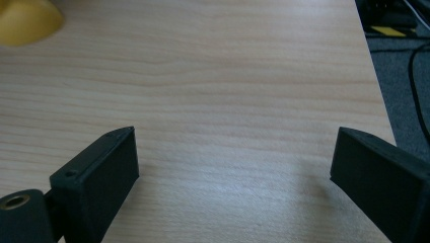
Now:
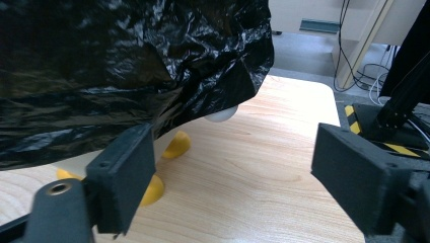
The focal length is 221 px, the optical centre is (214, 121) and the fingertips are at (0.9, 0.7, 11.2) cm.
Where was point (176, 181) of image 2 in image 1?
[82, 11]
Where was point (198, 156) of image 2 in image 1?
out of view
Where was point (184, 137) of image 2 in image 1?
out of view
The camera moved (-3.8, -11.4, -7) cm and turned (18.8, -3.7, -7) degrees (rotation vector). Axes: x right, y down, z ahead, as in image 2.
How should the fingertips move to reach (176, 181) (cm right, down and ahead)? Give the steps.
In image 1: (82, 11)
Lens distortion: small
Corrected for the turn = (82, 11) rotated by (-18.8, 3.7, 7) degrees = (121, 81)
Disparity in y = 81 - 181 = -100 px
Pixels from centre = 81 - 121 = -40 px
Depth = (focal length * move down - pixels from centre * move ahead) / disparity = (221 * (-11.4) - (-40) * (-7)) / (-100) = (-2519.4 - 280) / (-100) = -2799.4 / (-100) = 28.0 cm
Right of the camera = (x - centre x) * depth / focal length = (176 - 214) * 28.0 / 221 = -4.8 cm
Down from the camera = (y - centre y) * depth / focal length = (181 - 121) * 28.0 / 221 = 7.6 cm
Offset = (right, down, depth) - fingertips = (-4.8, 7.6, 28.0) - (0.9, 0.7, 11.2) = (-5.7, 6.9, 16.8) cm
Between the fingers? no
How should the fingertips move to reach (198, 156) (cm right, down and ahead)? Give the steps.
In image 1: out of view, so can't triangulate
Estimated depth: about 30.3 cm
Right of the camera = (x - centre x) * depth / focal length = (198 - 214) * 30.3 / 221 = -2.2 cm
Down from the camera = (y - centre y) * depth / focal length = (156 - 121) * 30.3 / 221 = 4.8 cm
Offset = (right, down, depth) - fingertips = (-2.2, 4.8, 30.3) - (0.9, 0.7, 11.2) = (-3.1, 4.1, 19.1) cm
Between the fingers? no
